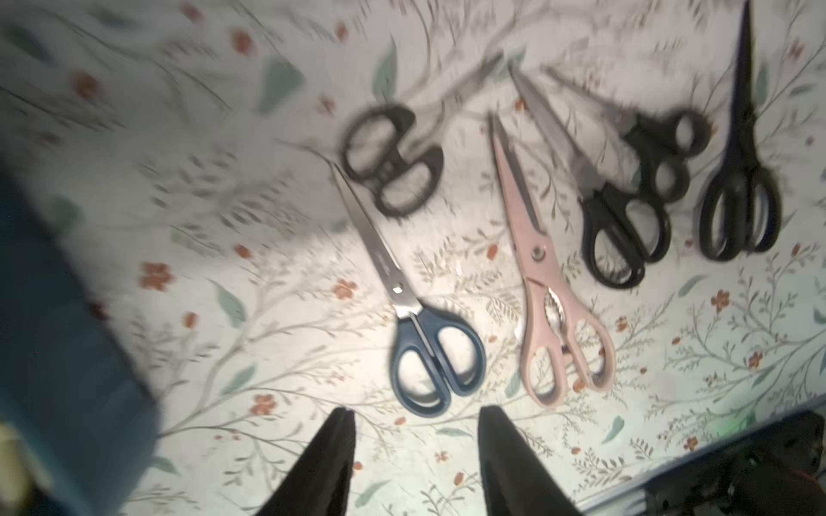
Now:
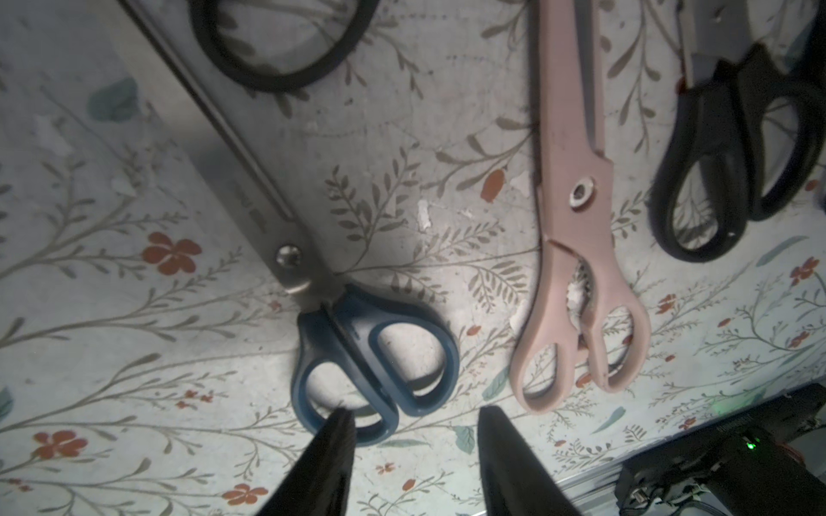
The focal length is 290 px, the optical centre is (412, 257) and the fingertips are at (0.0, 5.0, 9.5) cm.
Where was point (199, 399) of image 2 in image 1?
[338, 378]
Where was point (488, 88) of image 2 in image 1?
[484, 209]
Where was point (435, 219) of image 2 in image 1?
[464, 269]
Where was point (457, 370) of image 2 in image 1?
[485, 369]
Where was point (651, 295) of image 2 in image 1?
[607, 317]
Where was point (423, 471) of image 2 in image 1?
[469, 464]
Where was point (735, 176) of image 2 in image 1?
[622, 238]
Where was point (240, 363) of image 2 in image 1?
[363, 354]
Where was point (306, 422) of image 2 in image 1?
[396, 402]
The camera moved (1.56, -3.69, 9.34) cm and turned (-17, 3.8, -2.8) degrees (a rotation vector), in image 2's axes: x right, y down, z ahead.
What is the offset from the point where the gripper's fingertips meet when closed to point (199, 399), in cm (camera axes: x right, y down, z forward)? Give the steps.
Same point in image 1: (338, 378)
Lens distortion: small
Without the rotation = (338, 378) rotated by (17, -3.8, 2.8) degrees = (320, 283)
Disparity in x = 320 - 199 = 121 px
Pixels from centre = 320 - 412 = -92 px
Depth = (focal length * move right - pixels from centre * move ahead) / disparity = (290 * 1.56 - (-92) * 9.34) / 121 = (452.4 - (-859.28)) / 121 = 1311.68 / 121 = 10.8 cm
Right of the camera: about -8.0 cm
Down from the camera: about 5.0 cm
Offset = (right, down, depth) - fingertips = (-8.0, 5.0, 10.8) - (0.0, 5.0, 9.5) = (-8.0, 0.0, 1.3) cm
Would the fingertips close on that exact spot? no
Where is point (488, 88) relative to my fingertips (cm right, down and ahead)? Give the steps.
Same point in image 1: (484, 209)
Lens distortion: small, but non-square pixels can throw off triangulation
Estimated depth: about 8.5 cm
Right of the camera: about 2.2 cm
Down from the camera: about -4.6 cm
Offset = (right, down, depth) - fingertips = (2.2, -4.6, 8.5) - (0.0, 5.0, 9.5) = (2.2, -9.6, -1.0) cm
Would the fingertips close on that exact spot? no
